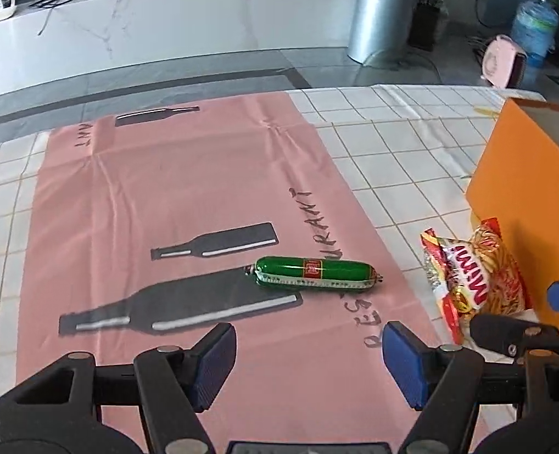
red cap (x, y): Not in frame.
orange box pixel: (543, 207)
